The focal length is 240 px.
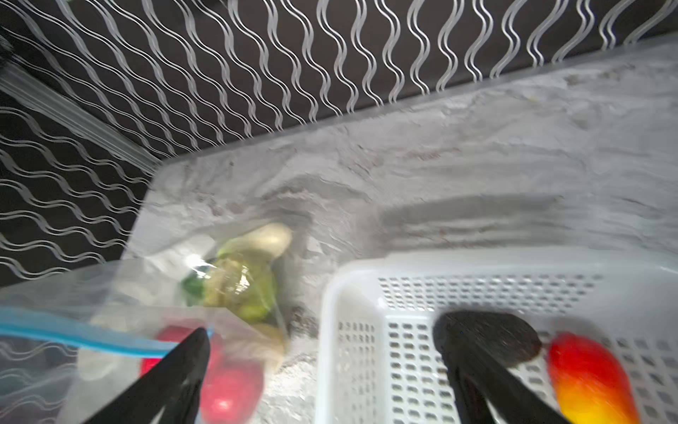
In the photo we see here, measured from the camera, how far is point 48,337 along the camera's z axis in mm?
116

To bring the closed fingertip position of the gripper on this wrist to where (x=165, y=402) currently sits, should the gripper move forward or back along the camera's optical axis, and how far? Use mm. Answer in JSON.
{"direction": "back", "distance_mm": 26}

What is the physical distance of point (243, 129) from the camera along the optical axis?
0.547 m

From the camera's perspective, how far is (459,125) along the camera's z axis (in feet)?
1.179

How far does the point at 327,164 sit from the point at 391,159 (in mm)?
112

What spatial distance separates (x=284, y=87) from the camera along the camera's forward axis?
0.447 metres

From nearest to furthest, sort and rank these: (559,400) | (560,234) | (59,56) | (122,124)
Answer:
(559,400), (560,234), (59,56), (122,124)

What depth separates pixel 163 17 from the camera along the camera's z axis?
36.2cm

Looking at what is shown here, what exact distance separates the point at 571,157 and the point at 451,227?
16.1 cm

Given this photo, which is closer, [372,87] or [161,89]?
[372,87]

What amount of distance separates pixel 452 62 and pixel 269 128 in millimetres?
372

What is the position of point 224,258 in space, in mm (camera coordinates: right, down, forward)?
(-135, 65, 311)

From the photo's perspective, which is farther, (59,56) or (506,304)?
(59,56)

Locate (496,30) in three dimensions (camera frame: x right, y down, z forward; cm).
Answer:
(24.4, -23.4, 34.0)

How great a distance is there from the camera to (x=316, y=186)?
411 mm

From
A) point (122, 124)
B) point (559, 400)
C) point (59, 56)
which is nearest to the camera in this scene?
point (559, 400)

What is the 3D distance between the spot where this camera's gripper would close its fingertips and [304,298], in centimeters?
25.9

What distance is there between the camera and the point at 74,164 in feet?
1.723

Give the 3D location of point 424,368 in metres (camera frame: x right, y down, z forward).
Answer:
(0.107, 0.167, 0.258)

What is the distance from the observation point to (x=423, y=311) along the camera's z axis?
0.267m

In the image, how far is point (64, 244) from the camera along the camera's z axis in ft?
1.626

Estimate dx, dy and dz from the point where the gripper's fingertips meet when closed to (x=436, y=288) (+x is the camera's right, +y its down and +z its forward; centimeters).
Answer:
(10.5, 2.4, 13.1)

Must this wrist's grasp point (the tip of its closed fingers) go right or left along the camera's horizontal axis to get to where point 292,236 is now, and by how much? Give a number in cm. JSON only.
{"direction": "left", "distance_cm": 5.6}

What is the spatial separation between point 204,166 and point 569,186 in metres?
0.633

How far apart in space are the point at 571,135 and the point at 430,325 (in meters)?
0.285

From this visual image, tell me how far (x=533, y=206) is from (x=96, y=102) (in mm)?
802

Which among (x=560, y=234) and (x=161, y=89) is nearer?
(x=560, y=234)
